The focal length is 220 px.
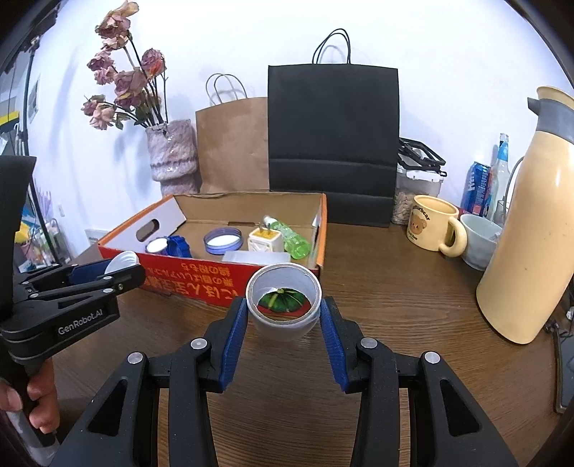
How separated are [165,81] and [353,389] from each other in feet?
2.329

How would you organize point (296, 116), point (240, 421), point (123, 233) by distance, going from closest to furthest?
point (240, 421) < point (123, 233) < point (296, 116)

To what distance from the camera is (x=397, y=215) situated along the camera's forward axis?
0.418 m

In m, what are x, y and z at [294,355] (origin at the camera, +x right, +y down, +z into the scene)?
(0.010, 0.107, 0.192)

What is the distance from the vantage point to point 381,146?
350 millimetres

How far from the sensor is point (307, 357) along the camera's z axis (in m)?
0.189

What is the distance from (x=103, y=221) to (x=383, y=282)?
3.773 ft

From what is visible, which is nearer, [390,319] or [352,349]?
[352,349]

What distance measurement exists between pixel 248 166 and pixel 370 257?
0.321 metres

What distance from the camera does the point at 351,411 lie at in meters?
0.136

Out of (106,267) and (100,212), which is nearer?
(106,267)

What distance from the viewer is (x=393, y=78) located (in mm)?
277

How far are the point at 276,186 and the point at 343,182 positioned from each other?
135 millimetres

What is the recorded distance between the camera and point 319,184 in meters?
0.416

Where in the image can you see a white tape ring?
(283,302)

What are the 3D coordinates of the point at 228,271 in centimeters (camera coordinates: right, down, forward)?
(-5.5, 2.8, 21.3)

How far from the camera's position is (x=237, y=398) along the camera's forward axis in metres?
0.151

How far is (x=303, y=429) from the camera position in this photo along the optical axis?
0.127 m
